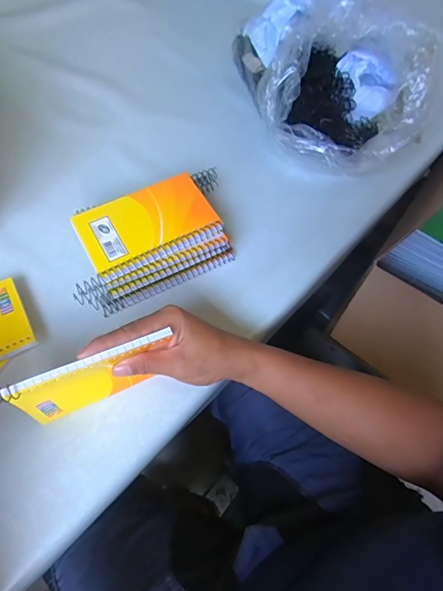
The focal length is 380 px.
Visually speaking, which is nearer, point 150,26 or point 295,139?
point 295,139

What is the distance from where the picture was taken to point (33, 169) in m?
0.468

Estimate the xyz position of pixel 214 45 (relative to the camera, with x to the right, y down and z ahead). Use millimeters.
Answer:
(-10, -373, 586)

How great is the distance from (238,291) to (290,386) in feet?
0.399

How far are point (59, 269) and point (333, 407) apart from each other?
1.005 ft

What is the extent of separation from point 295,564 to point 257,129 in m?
0.490

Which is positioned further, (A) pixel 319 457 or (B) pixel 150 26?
(B) pixel 150 26

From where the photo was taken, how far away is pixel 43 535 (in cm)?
29.5

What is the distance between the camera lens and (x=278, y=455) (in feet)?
1.504

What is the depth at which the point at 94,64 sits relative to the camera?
565mm

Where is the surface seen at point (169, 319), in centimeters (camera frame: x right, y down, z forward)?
(-4.2, 2.0, 30.8)

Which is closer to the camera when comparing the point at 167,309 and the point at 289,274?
the point at 167,309

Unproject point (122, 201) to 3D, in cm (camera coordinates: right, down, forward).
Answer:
(-10.1, -9.5, 38.8)

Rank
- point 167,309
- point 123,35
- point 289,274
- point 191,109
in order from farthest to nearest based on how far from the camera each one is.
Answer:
point 123,35
point 191,109
point 289,274
point 167,309

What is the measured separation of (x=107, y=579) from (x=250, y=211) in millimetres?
445

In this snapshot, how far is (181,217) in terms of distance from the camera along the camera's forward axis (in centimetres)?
38.1

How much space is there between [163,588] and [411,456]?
287 millimetres

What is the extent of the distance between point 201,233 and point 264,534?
0.318 meters

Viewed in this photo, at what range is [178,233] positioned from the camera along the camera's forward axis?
371mm

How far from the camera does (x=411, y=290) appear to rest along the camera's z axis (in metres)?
0.558

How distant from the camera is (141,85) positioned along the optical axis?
0.555 meters

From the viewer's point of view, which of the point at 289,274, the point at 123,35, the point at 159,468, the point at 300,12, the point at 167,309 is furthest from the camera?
the point at 159,468

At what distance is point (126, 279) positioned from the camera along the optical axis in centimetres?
36.3
